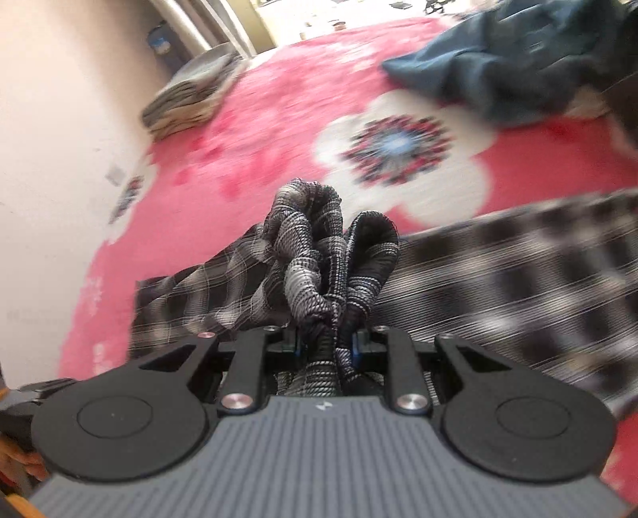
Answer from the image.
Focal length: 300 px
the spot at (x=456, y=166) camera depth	293 millimetres.
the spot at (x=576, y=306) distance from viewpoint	177 millimetres.
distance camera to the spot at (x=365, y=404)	58 millimetres.
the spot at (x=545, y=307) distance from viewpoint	190 millimetres.
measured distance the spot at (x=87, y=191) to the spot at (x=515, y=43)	1529 millimetres.
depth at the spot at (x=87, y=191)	1016 millimetres.
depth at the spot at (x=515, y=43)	268 millimetres.
